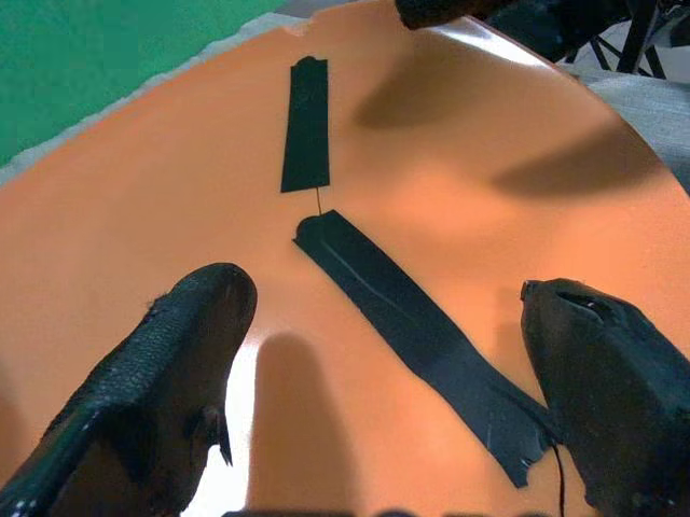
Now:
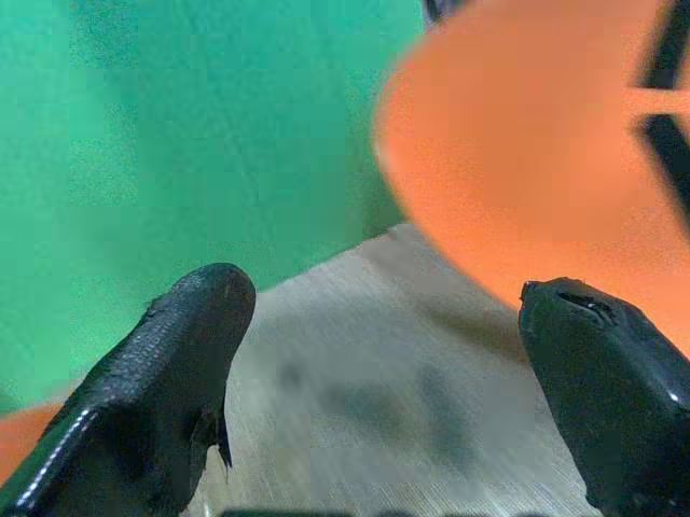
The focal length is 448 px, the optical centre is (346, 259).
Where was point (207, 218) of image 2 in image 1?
out of view
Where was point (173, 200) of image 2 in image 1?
out of view
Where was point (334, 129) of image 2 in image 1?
out of view
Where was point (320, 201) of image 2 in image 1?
out of view
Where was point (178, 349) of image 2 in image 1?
on the gripper
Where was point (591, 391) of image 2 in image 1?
on the gripper
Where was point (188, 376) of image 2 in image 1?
on the gripper
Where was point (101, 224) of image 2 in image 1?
out of view
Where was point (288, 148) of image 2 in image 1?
out of view
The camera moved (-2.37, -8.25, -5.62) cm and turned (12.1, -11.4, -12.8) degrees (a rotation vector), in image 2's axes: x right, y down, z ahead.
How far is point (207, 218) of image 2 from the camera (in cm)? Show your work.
In image 1: out of view, so can't triangulate
Estimated depth ~ 31.5 cm
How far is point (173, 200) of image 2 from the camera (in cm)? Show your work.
In image 1: out of view, so can't triangulate
Estimated depth ~ 29.9 cm
